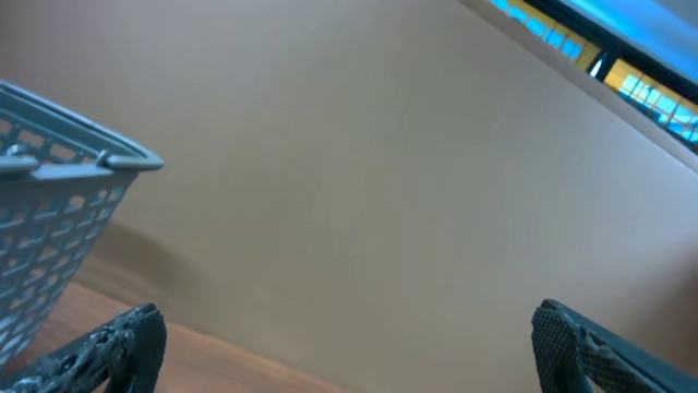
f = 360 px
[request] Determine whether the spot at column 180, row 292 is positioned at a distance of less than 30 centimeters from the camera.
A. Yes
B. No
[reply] B.
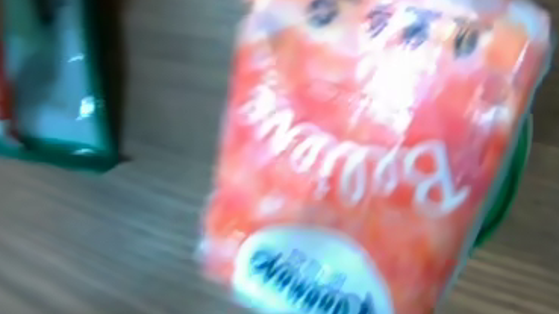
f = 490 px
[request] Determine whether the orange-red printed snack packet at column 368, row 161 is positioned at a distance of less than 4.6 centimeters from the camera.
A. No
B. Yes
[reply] A.
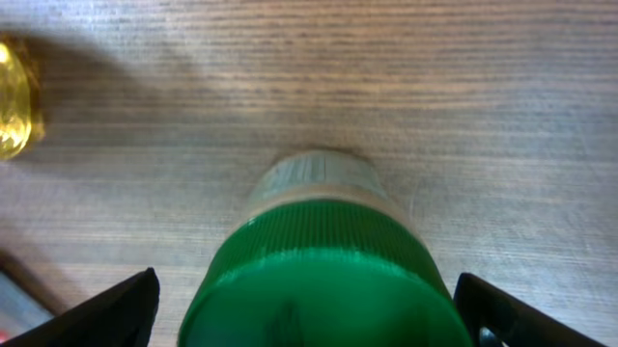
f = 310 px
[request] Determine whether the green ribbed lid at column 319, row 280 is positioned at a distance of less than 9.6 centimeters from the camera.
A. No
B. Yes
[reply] B.
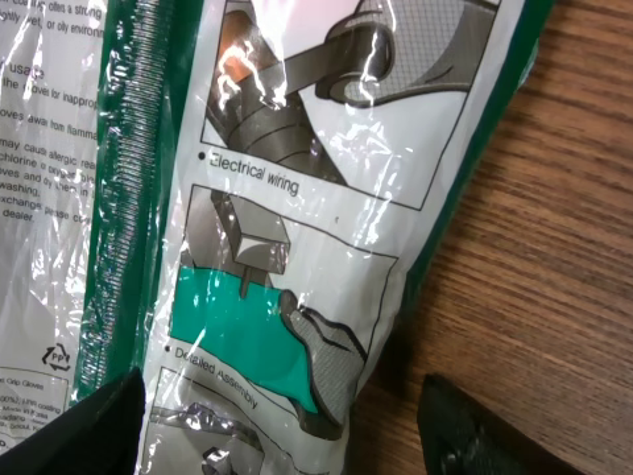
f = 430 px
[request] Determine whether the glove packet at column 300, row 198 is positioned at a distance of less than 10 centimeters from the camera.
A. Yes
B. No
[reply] A.
